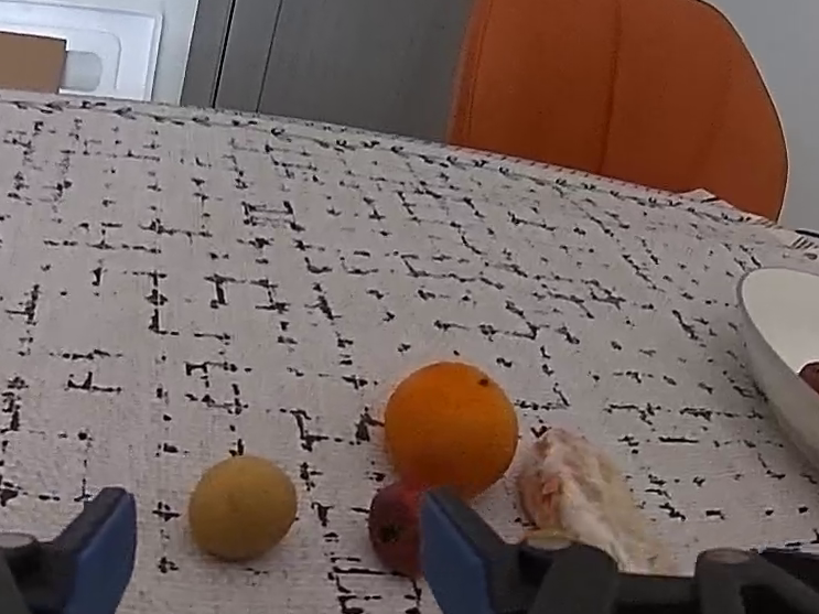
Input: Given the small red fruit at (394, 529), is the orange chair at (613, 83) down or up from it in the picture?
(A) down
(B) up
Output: B
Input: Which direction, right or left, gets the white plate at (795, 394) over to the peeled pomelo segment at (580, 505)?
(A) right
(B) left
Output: B
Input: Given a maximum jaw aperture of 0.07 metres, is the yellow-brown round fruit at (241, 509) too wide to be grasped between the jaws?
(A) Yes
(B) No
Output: B
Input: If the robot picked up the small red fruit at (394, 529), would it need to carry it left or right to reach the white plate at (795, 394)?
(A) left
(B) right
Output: B
